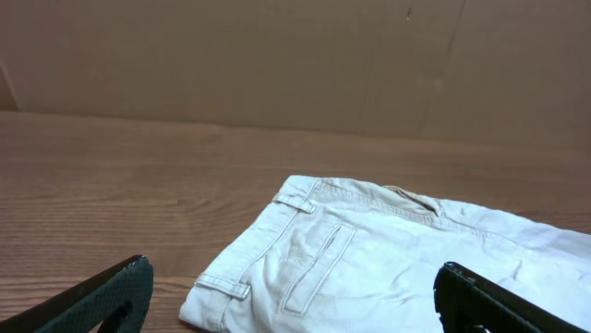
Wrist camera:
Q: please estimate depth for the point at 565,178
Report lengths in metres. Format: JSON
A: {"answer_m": 0.574}
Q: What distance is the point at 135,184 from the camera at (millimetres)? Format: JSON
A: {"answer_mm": 404}
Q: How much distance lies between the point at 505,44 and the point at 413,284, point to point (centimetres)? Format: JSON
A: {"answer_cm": 54.4}
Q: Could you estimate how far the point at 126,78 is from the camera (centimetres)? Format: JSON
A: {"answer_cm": 55.1}
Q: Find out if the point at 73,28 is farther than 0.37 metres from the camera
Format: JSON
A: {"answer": true}
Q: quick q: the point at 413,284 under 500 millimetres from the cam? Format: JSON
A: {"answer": true}
